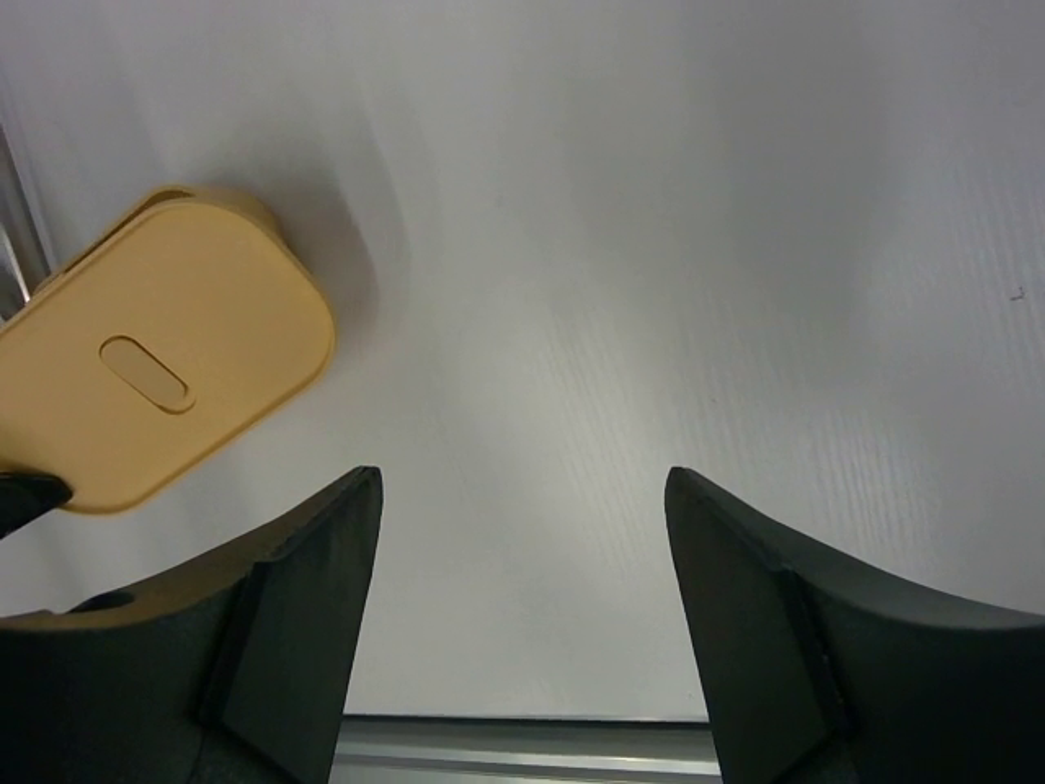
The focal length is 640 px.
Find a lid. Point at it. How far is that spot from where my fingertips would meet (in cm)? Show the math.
Where the fingertips would meet: at (521, 482), depth: about 14.9 cm
Lid: at (164, 368), depth: about 29.5 cm
Ahead = object depth - fingertip depth = 29.5 - 14.9 = 14.6 cm
Right of the fingertips: about -16.8 cm
Down from the fingertips: about -3.4 cm
Straight-line distance = sqrt(ahead^2 + right^2 + down^2) = sqrt(14.6^2 + (-16.8)^2 + (-3.4)^2) = 22.5 cm
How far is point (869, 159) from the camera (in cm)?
23.9
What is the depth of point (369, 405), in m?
0.359
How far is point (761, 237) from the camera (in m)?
0.261
